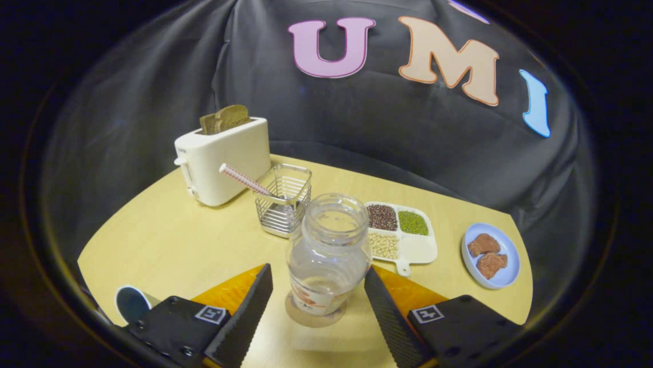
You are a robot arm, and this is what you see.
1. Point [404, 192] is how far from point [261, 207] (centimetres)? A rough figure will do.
I'd say 35 cm.
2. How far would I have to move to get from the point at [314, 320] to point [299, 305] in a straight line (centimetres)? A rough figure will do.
I get 4 cm.
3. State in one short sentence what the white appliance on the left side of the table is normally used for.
It is used for toasting slices of bread.
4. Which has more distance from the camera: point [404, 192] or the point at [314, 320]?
Point [404, 192] is deeper.
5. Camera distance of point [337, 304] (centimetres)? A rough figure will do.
About 15 cm.
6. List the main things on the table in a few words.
toaster with bread, wire basket, glass jar, divided tray, bowl, cup
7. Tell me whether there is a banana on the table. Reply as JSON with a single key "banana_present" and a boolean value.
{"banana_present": false}
